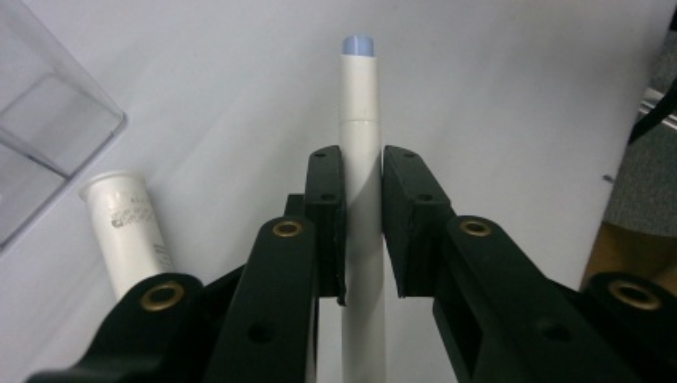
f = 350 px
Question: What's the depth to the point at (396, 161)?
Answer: 98 millimeters

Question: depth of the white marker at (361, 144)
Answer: 101 millimeters

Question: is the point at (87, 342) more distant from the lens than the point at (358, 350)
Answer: yep

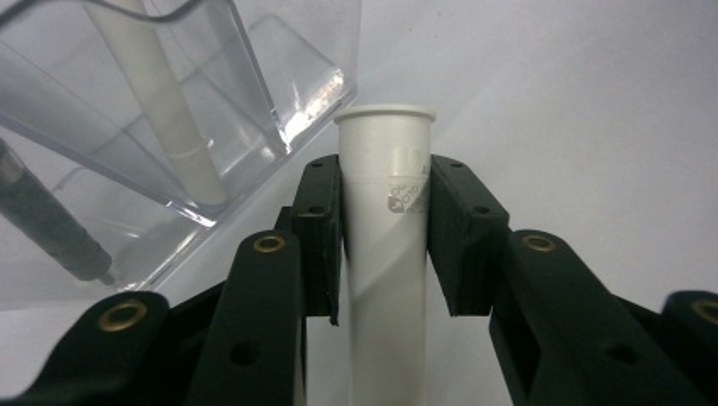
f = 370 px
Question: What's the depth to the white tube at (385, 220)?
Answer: 84 millimeters

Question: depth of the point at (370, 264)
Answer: 89 millimeters

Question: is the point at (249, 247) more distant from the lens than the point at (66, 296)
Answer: nope

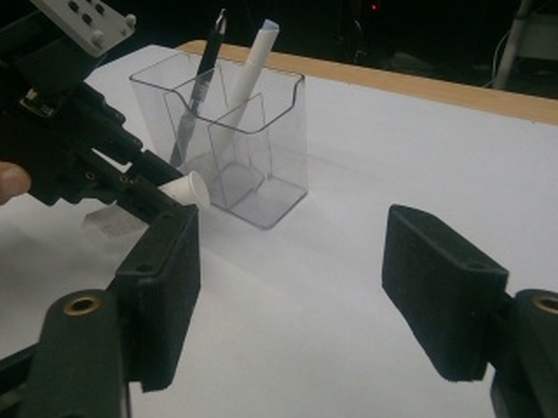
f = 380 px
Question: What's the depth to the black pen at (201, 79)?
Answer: 293 millimeters

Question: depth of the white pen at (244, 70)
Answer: 282 millimeters

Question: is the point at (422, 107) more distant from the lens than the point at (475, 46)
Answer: nope

